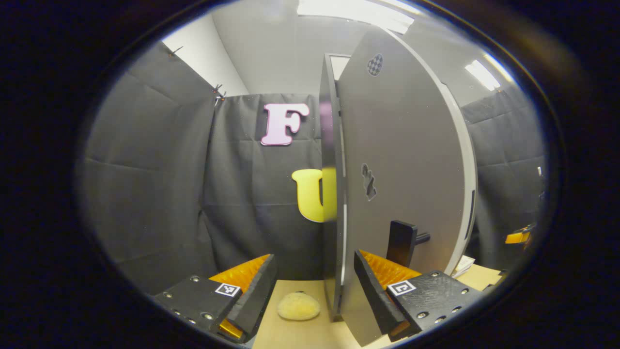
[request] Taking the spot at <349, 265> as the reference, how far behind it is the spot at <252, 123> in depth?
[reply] 20.8 in
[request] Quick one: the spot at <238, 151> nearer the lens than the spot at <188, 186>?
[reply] No
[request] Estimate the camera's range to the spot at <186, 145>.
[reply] 22.9 in
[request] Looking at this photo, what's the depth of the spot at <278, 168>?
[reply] 32.2 in
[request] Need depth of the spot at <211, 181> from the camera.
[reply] 28.1 in
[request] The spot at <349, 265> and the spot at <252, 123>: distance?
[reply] 36.4 in
